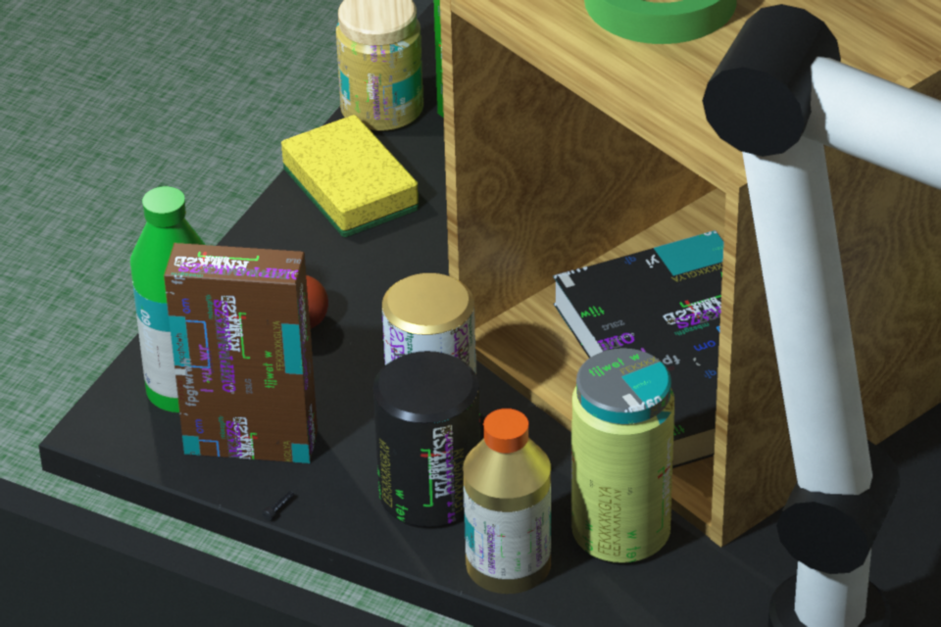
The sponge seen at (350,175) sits 2.41 meters from the camera.
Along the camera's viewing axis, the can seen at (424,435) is 2.08 meters out.
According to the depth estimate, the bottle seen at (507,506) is 2.04 meters from the camera.
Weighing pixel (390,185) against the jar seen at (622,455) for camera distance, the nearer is the jar seen at (622,455).
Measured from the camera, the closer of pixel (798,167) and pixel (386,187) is pixel (798,167).
